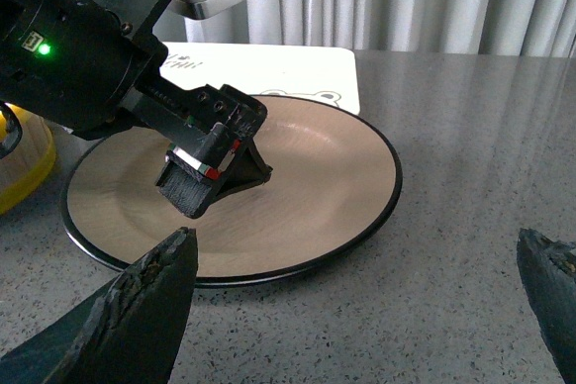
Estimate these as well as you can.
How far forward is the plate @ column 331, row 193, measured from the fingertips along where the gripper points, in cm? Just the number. 15.4
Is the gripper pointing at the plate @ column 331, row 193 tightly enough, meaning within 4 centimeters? Nope
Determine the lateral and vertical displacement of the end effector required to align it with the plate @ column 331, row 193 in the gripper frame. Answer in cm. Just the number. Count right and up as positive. (0.2, -9.8)
